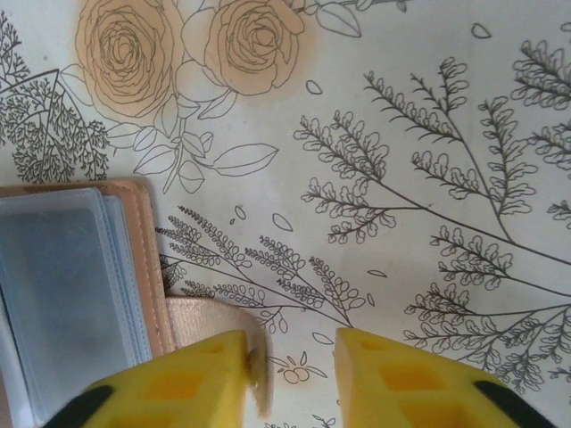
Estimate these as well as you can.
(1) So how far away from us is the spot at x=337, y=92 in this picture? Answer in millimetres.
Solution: 86 mm
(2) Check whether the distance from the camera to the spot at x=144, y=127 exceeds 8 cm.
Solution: yes
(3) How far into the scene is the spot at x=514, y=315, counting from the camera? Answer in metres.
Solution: 0.084 m
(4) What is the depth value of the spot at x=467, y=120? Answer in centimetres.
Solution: 7.7 cm
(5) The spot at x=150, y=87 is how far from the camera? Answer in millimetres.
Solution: 103 mm
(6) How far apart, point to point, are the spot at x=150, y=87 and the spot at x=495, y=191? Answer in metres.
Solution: 0.097 m
